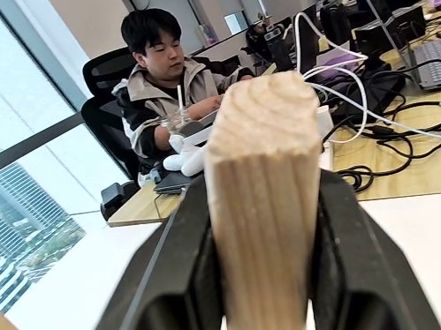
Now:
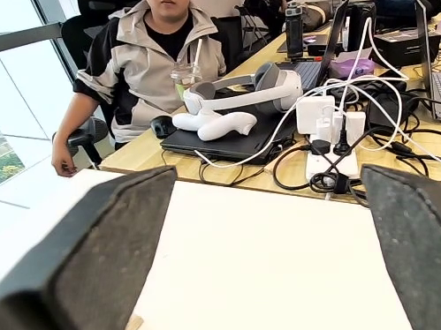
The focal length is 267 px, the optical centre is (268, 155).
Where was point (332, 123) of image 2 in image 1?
hidden
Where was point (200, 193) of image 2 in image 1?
hidden
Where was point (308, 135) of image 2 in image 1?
hidden
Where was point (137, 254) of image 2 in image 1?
on the gripper
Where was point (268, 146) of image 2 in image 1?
hidden
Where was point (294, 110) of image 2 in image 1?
hidden
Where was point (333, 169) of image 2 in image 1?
hidden
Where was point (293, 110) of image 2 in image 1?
hidden
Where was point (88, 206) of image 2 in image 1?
on the gripper
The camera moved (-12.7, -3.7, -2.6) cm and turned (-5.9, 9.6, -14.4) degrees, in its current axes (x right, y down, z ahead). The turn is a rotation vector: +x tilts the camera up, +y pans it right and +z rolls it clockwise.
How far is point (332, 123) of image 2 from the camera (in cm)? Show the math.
In image 1: hidden, so can't triangulate
Depth ~ 49.6 cm
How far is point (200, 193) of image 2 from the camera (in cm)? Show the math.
In image 1: hidden, so can't triangulate
Depth ~ 46.4 cm
